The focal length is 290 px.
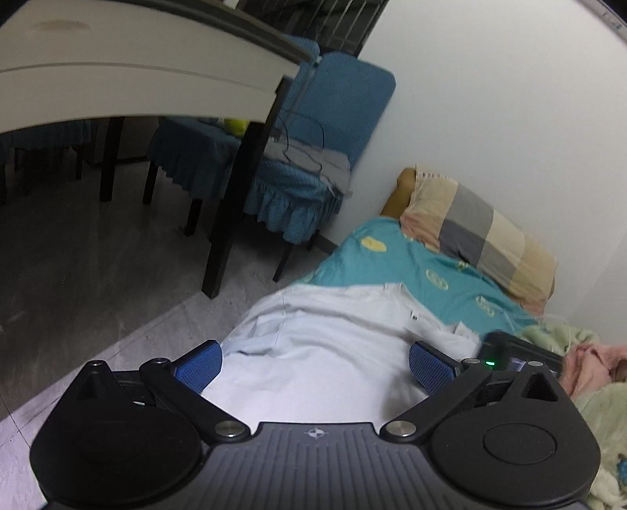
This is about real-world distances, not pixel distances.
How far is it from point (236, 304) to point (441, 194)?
2.747 feet

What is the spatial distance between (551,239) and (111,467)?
1494 millimetres

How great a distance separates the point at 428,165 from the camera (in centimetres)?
114.1

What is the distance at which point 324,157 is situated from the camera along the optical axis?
44.79 inches

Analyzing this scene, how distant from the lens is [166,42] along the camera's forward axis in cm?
26.6

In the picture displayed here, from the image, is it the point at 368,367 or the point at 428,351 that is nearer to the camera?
the point at 428,351

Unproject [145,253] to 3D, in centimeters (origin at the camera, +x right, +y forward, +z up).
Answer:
(-62.5, 93.8, 7.3)

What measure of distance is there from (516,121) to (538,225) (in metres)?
0.47

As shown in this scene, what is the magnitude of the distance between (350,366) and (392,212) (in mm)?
882

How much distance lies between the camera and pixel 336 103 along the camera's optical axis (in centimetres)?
112.8

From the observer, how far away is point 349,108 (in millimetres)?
1126

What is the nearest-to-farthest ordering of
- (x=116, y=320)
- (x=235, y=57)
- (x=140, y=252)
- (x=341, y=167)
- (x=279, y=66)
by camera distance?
(x=235, y=57)
(x=279, y=66)
(x=116, y=320)
(x=140, y=252)
(x=341, y=167)

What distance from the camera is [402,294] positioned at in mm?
561

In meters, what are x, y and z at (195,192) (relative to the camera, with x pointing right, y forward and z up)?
(-0.449, 0.993, 0.302)

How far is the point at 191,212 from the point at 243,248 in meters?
0.27

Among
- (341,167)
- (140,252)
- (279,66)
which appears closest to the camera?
(279,66)

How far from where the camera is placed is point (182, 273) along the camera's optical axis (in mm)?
948

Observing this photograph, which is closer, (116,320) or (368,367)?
(368,367)

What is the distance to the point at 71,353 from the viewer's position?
1.765 ft

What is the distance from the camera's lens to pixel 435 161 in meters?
1.12

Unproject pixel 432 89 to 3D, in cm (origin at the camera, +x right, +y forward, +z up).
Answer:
(50.0, 101.1, 79.4)

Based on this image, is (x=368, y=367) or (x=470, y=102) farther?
(x=470, y=102)

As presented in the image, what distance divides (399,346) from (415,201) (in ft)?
2.53
